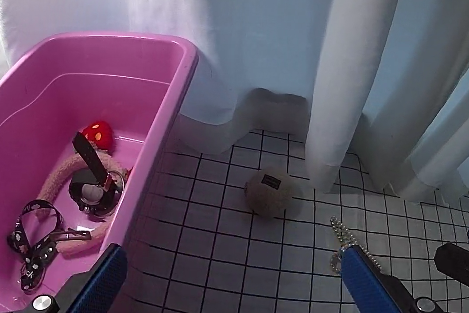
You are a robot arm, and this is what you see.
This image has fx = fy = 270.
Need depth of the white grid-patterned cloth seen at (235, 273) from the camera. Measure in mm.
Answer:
339 millimetres
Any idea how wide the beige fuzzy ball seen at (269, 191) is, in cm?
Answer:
7 centimetres
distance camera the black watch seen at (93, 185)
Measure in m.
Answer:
0.32 metres
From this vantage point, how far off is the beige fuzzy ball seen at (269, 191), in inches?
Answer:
14 inches
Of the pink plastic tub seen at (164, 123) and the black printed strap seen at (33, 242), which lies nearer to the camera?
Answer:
The pink plastic tub
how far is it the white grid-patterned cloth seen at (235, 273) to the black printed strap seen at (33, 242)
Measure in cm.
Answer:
30 centimetres
